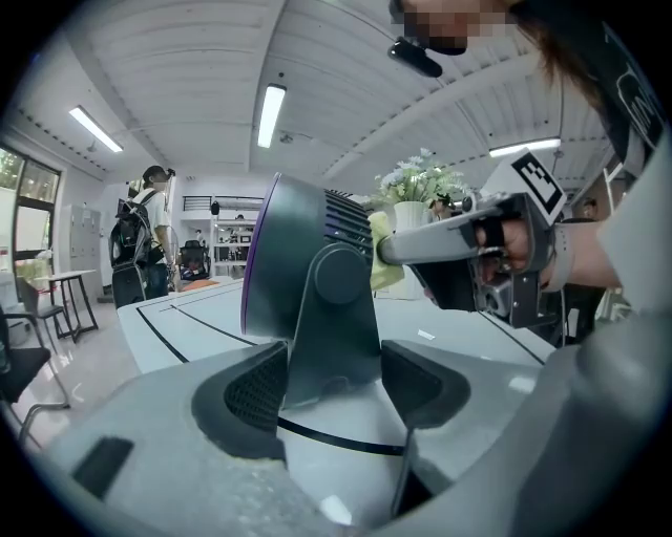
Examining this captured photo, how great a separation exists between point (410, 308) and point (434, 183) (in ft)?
0.934

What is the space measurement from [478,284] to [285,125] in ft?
9.867

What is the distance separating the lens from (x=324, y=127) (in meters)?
2.068

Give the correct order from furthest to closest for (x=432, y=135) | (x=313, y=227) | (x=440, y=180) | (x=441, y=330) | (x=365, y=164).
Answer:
(x=365, y=164) > (x=432, y=135) > (x=440, y=180) > (x=441, y=330) > (x=313, y=227)

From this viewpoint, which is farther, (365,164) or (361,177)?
(361,177)

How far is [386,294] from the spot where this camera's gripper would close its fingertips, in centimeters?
34.0

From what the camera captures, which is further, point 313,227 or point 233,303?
point 233,303

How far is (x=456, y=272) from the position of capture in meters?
0.130

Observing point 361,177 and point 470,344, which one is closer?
point 470,344

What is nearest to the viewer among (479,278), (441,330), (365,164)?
(479,278)

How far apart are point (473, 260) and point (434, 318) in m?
0.186

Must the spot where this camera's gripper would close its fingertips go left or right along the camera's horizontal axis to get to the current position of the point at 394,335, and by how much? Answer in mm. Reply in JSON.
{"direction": "right", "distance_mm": 79}

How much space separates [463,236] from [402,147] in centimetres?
343.4

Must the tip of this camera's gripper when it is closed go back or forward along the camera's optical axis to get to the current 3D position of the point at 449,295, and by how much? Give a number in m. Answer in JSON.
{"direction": "forward", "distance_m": 0.028}

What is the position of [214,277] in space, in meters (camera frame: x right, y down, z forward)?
(-2.214, 0.239, 2.481)

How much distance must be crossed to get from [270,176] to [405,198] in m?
3.926

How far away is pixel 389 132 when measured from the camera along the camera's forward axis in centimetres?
194.5

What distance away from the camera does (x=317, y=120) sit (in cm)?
189.3

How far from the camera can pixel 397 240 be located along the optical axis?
122 millimetres

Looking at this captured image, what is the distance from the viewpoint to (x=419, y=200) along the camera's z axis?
345 mm

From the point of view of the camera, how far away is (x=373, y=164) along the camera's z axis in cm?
318.3

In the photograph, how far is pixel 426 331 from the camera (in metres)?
0.219

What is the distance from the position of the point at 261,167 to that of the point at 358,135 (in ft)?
7.533

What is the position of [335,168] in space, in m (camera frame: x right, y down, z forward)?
(-0.016, -2.217, 3.327)

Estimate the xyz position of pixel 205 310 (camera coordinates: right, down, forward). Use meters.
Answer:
(-0.269, 0.096, 0.266)

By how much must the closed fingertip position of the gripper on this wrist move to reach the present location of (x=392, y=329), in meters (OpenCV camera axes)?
(0.082, 0.052, 0.126)

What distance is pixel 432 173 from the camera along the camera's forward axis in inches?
11.45
